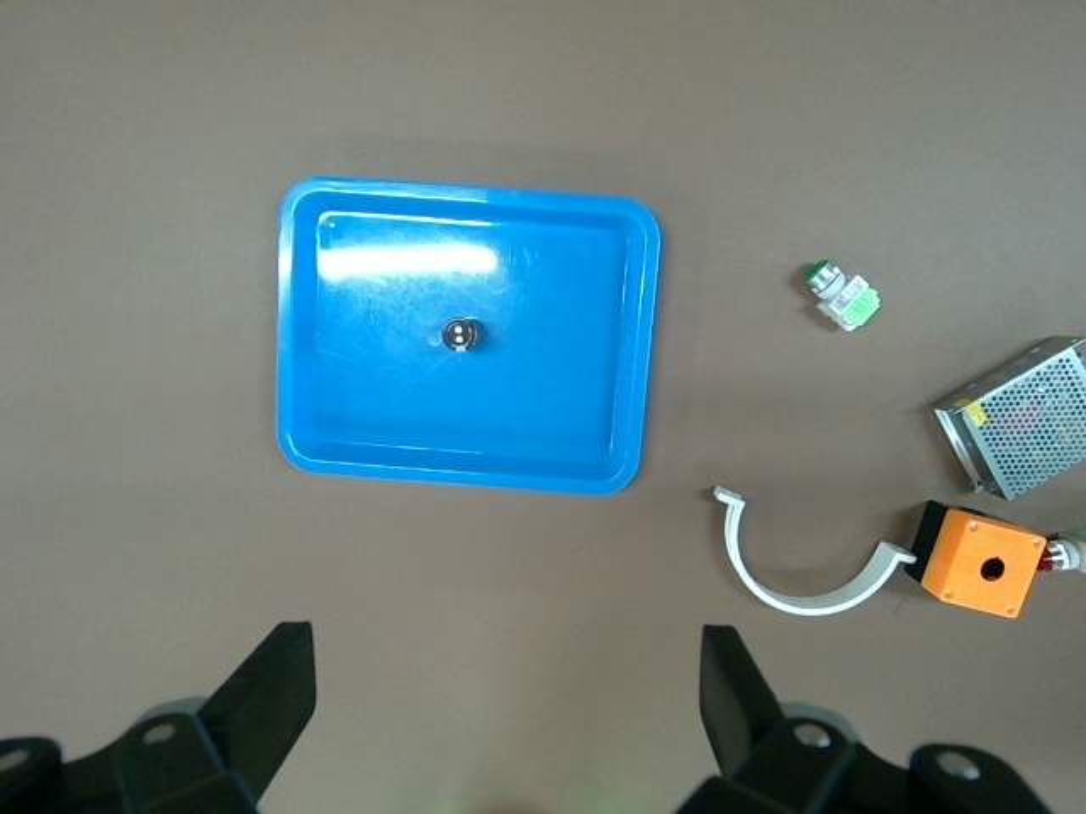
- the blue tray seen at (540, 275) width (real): 33.1 cm
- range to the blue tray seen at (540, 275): 59.9 cm
